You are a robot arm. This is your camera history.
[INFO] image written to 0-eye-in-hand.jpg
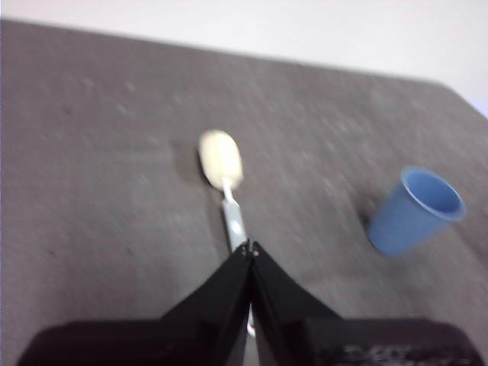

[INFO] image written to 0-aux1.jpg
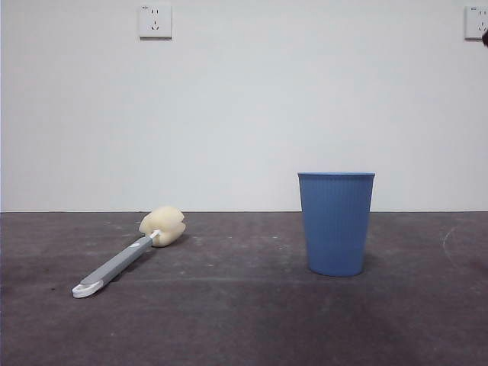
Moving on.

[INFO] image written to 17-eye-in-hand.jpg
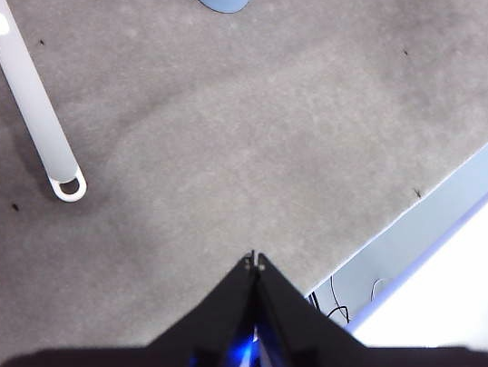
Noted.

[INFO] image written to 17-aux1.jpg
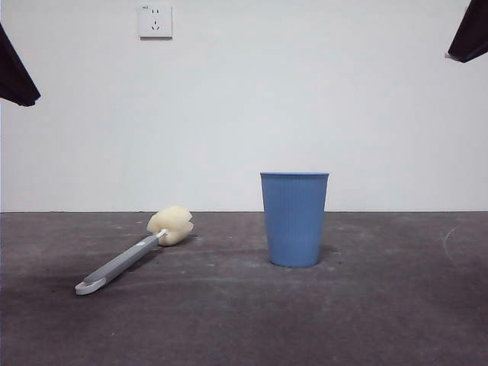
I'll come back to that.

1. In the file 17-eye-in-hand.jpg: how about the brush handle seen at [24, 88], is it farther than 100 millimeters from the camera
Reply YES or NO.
YES
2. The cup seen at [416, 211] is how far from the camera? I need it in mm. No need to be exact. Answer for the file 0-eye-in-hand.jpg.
402 millimeters
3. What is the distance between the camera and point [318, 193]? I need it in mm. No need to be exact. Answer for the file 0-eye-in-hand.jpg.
525 millimeters
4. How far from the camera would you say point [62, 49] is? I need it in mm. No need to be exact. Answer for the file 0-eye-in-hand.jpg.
586 millimeters
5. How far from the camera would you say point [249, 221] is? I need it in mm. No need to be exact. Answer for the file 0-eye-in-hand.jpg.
446 millimeters
